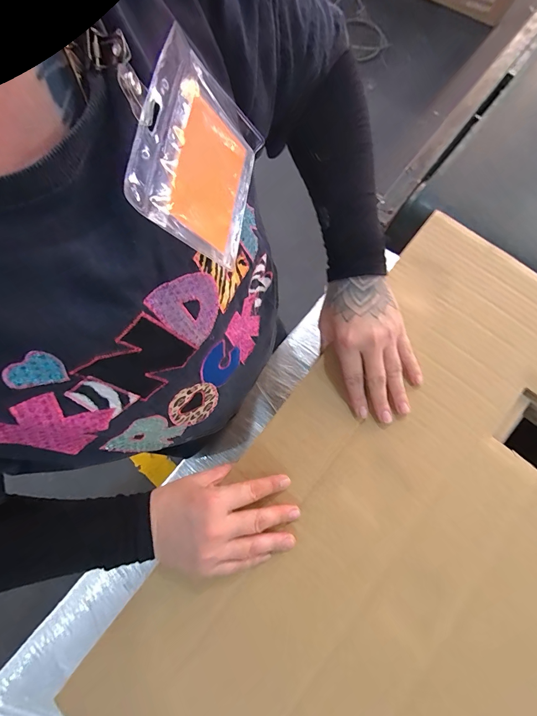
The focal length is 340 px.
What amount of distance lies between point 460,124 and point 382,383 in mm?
849

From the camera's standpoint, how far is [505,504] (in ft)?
1.188

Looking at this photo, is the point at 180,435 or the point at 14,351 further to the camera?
the point at 180,435

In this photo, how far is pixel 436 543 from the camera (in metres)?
0.355

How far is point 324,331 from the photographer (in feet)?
1.267

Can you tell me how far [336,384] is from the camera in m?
0.386

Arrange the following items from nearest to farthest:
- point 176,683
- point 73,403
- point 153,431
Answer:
point 73,403 → point 153,431 → point 176,683

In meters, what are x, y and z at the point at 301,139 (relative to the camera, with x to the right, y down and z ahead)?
(0.037, -0.238, 0.370)

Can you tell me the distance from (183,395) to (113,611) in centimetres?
53.6

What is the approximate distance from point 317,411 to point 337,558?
0.501ft

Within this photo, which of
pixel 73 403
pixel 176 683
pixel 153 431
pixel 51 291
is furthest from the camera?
pixel 176 683

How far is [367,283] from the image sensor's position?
35.3 cm

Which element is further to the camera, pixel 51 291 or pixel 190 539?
pixel 190 539

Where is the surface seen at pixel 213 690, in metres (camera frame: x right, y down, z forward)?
(-0.054, 0.329, 0.335)

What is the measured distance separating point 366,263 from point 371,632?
375 mm

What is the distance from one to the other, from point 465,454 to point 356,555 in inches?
6.30

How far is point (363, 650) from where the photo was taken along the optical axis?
0.335 meters

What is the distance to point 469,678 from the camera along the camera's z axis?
33.2 cm

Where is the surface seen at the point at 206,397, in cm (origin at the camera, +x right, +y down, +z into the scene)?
(-6.0, 3.8, 33.0)

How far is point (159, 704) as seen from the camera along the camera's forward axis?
0.334 m

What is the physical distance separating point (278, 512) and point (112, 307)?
260 millimetres

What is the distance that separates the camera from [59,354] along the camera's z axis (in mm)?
194

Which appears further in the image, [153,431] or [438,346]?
[438,346]
